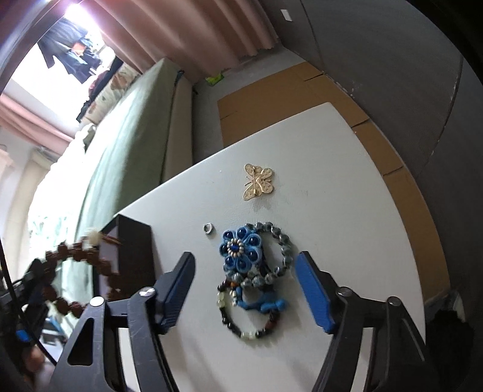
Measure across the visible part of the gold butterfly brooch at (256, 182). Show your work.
Real span ≈ 2.6 cm
Endpoints: (247, 182), (272, 183)
Apparent span = √((272 − 247)² + (183 − 182)²) = 25 px
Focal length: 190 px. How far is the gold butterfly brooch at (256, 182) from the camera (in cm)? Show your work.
Depth = focal length × real span / apparent span = 190 × 2.6 / 25 = 19.8 cm
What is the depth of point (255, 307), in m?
0.136
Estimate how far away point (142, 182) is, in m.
0.467
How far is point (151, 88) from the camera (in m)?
0.669
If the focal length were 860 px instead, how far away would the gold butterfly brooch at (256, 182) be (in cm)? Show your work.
Depth = focal length × real span / apparent span = 860 × 2.6 / 25 = 89.4 cm
